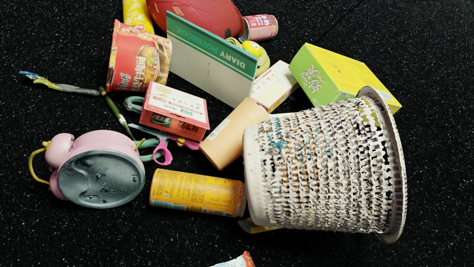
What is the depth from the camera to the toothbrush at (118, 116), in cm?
63.7
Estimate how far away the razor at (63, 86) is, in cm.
65.6
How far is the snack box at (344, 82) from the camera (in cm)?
73.7
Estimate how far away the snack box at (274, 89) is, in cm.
75.9
